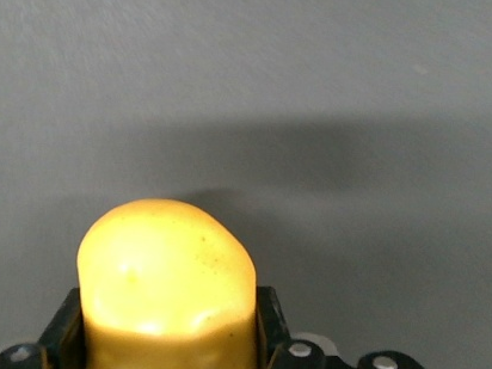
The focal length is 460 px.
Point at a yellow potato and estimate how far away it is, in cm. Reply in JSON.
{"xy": [166, 276], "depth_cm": 13.6}
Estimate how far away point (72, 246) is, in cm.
21.1
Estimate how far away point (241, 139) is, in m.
0.20
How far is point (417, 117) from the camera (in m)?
0.20
